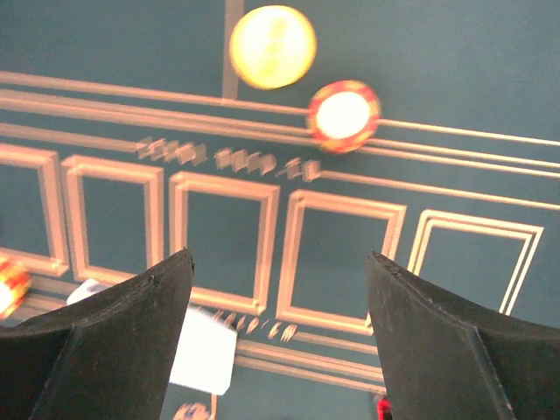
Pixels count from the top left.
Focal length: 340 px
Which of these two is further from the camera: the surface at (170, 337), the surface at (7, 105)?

surface at (7, 105)

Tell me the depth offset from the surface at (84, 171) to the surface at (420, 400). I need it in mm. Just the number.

-181

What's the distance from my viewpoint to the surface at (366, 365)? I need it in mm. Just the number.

286

